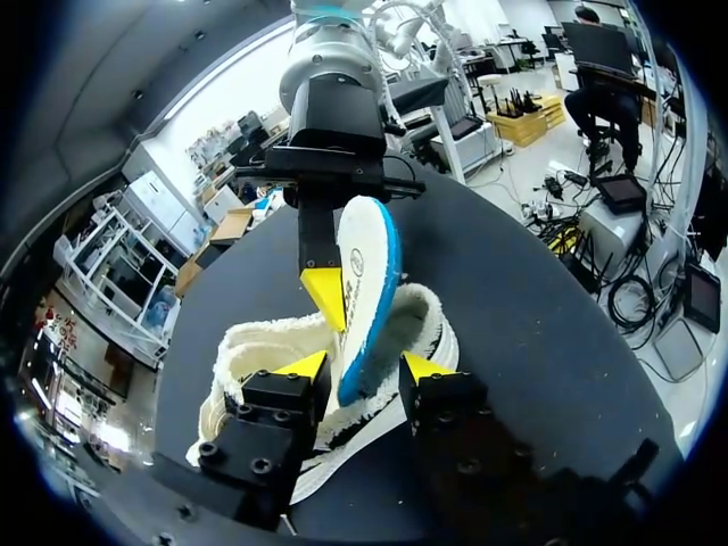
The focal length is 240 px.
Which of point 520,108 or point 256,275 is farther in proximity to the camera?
point 520,108

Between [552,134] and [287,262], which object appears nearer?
[287,262]

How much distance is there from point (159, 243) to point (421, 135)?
12.527 feet

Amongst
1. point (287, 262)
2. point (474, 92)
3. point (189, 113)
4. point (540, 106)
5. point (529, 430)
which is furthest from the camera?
point (189, 113)

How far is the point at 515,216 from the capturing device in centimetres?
113.9

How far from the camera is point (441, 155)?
1454mm

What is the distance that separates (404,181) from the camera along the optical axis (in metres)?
0.172

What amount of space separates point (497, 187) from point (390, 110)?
4.878 feet

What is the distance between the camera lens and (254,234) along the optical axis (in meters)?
0.518

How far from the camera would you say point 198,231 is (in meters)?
3.111

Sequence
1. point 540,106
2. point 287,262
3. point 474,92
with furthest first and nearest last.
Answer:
point 474,92 > point 540,106 > point 287,262

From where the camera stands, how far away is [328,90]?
134 millimetres

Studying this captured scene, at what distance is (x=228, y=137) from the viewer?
345.8cm

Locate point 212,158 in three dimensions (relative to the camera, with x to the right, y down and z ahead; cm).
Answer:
(-296.9, -208.4, 359.3)

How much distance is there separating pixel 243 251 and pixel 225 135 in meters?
4.462

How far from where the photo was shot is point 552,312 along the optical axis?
0.137 m

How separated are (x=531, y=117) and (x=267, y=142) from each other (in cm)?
370.6

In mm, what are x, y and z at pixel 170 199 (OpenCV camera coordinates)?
(-3449, -1181, 3056)

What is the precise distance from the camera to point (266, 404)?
0.070m

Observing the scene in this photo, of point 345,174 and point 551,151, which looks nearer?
point 345,174

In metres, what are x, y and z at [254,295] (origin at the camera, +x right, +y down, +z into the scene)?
(-0.174, 0.044, 0.343)

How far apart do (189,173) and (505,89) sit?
5.813 meters

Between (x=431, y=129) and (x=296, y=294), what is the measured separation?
180.8 centimetres
